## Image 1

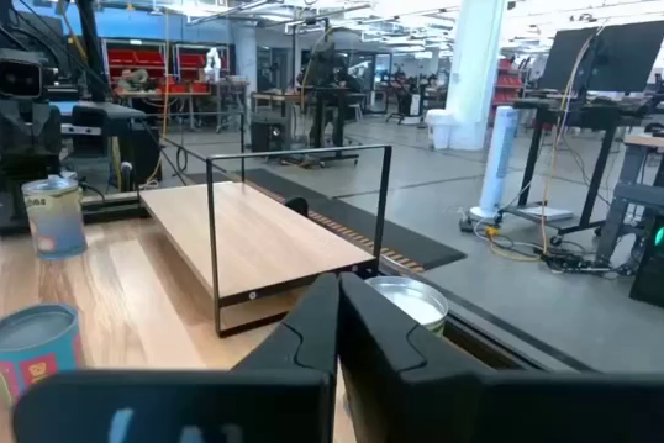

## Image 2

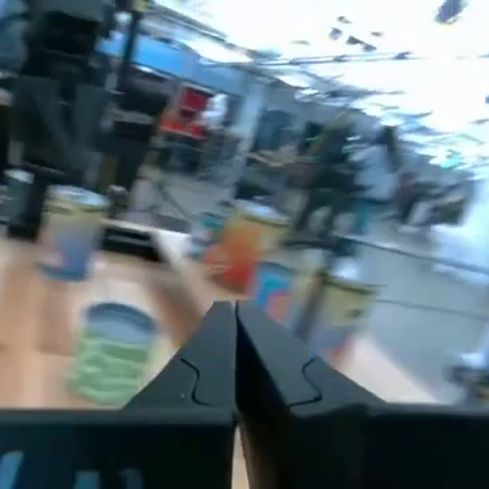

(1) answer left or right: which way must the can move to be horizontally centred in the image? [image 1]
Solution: Right.
